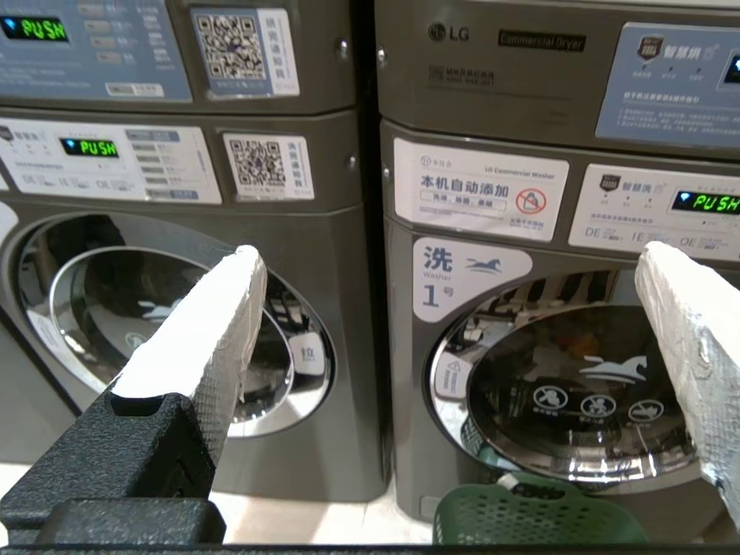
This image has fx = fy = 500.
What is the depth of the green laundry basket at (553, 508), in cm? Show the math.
Physical span: about 34.1 cm
Opposite edges: (437, 508), (623, 508)
Apparent span = 623 - 437 = 186 px
Distance from the camera = focal length * physical span / apparent span = 500 * 34.1 / 186 = 91.7 cm
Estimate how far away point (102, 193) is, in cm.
65.6
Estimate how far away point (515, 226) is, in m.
0.588
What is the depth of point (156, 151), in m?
0.606
